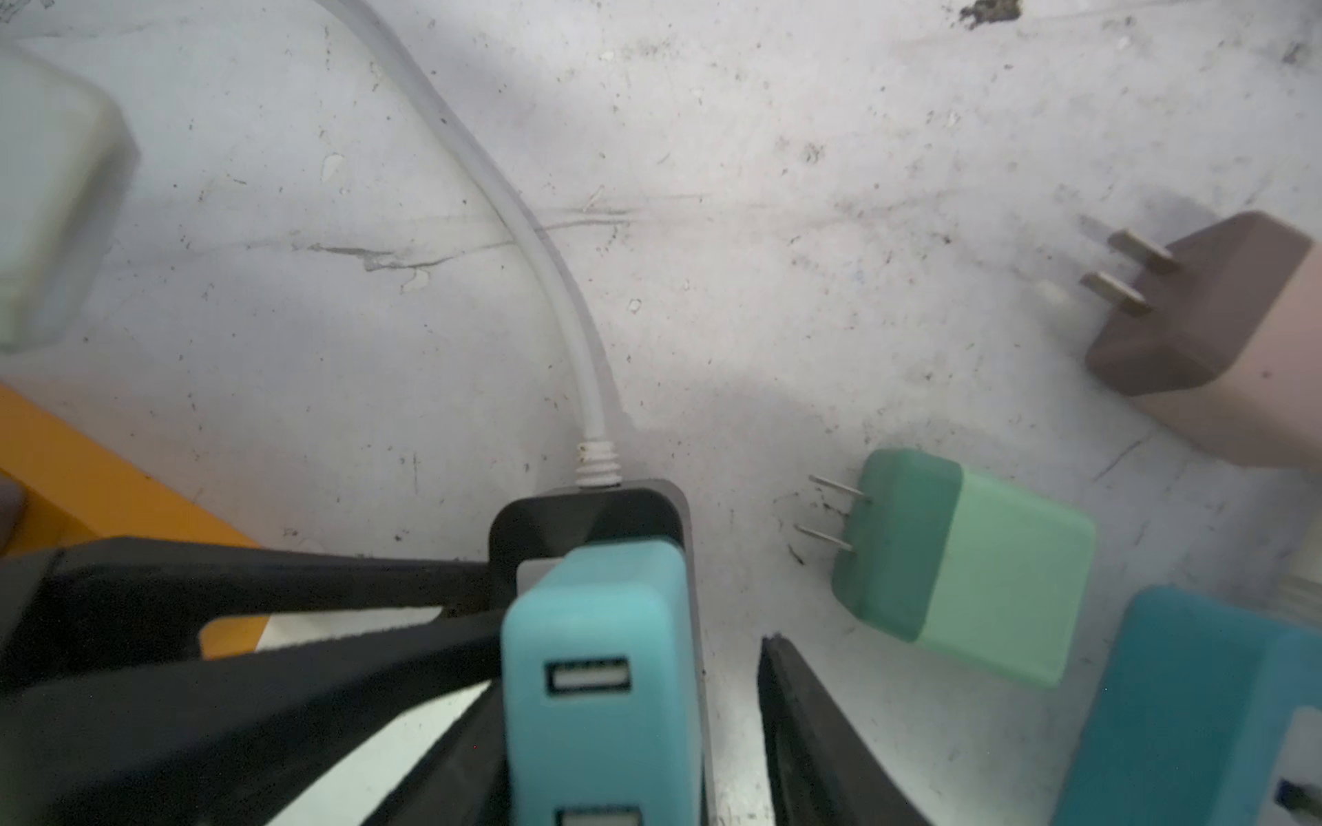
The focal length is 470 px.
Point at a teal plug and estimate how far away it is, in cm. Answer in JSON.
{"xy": [966, 557], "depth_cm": 10.5}
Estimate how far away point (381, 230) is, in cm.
16.3
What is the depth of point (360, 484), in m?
0.154
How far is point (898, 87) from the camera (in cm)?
14.7
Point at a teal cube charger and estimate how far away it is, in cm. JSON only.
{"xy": [603, 729], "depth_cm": 6.4}
